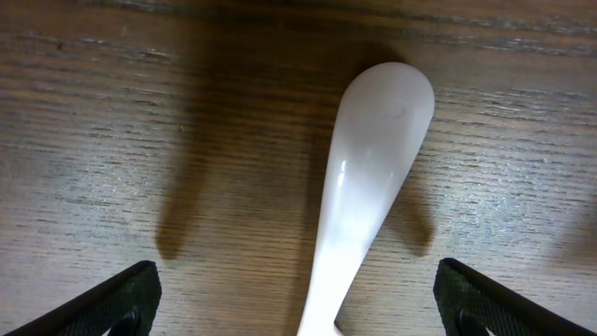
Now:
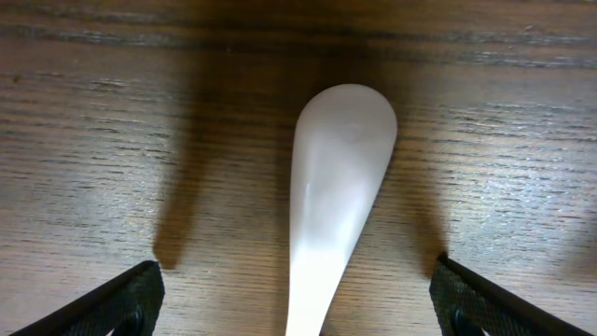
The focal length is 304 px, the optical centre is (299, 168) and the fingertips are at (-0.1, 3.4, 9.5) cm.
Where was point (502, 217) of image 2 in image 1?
[515, 199]
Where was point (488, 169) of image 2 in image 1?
[507, 152]
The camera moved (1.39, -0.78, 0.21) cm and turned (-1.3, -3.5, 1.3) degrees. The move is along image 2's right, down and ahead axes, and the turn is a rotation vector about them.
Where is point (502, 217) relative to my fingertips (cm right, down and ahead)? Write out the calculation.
Match in image 1: (515, 199)
Lens distortion: small
Without the rotation = (515, 199) rotated by (1.3, 3.5, -1.3) degrees = (544, 188)
Shift in x = 544 - 502 = 42 px
Pixels from centre = 544 - 299 = 245 px
Depth = (focal length * move right - pixels from centre * move ahead) / shift = (304 * 1.39 - 245 * 0.21) / 42 = (422.56 - 51.45) / 42 = 371.11 / 42 = 8.8 cm
Right of the camera = (x - centre x) * depth / focal length = (502 - 299) * 8.8 / 304 = 5.9 cm
Down from the camera = (y - centre y) * depth / focal length = (217 - 168) * 8.8 / 304 = 1.4 cm
From the fingertips = (right, down, depth) - fingertips = (5.9, 1.4, 8.8) - (-0.1, 3.4, 9.5) = (6.0, -2.0, -0.7) cm
Would the fingertips close on that exact spot? no
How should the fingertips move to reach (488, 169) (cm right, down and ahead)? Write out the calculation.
Match in image 1: (507, 152)
Lens distortion: small
Without the rotation = (507, 152) rotated by (1.3, 3.5, -1.3) degrees = (535, 139)
Shift in x = 535 - 488 = 47 px
Pixels from centre = 535 - 299 = 236 px
Depth = (focal length * move right - pixels from centre * move ahead) / shift = (304 * 1.39 - 236 * 0.21) / 47 = (422.56 - 49.56) / 47 = 373 / 47 = 7.9 cm
Right of the camera = (x - centre x) * depth / focal length = (488 - 299) * 7.9 / 304 = 4.9 cm
Down from the camera = (y - centre y) * depth / focal length = (169 - 168) * 7.9 / 304 = 0.0 cm
From the fingertips = (right, down, depth) - fingertips = (4.9, 0.0, 7.9) - (-0.1, 3.4, 9.5) = (5.0, -3.4, -1.6) cm
Would the fingertips close on that exact spot? no
